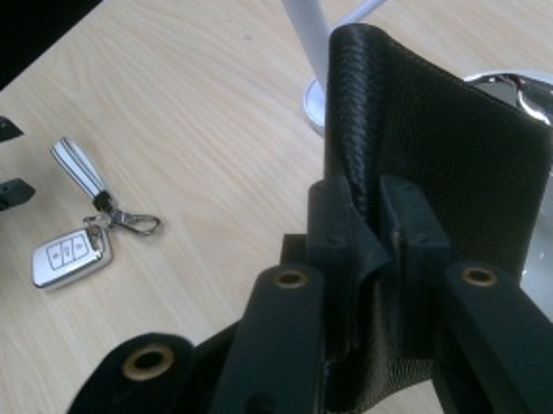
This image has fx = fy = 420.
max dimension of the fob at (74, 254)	0.067 m.
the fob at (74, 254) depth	0.341 m.
